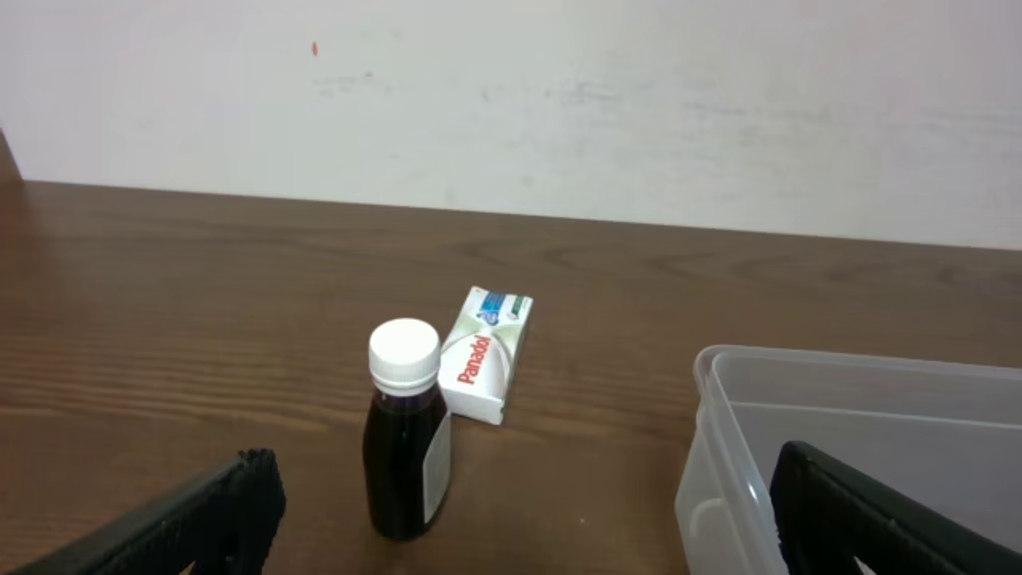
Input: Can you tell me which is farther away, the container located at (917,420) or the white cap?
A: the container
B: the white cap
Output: A
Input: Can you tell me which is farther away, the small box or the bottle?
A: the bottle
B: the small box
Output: B
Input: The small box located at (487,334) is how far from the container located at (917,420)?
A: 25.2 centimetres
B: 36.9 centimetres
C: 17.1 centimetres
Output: A
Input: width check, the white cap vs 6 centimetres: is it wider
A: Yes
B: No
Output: B
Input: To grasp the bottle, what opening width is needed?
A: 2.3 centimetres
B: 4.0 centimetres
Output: B
